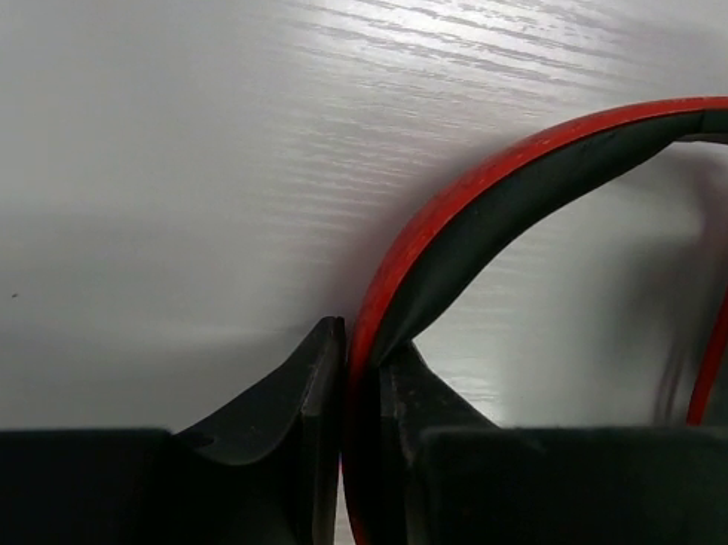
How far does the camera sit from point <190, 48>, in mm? 130 mm
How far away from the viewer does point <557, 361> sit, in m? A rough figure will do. 0.17 m
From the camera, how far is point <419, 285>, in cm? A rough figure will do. 12 cm
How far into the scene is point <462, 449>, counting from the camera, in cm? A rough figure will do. 3 cm
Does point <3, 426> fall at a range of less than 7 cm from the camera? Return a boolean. false
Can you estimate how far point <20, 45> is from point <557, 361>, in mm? 155 mm
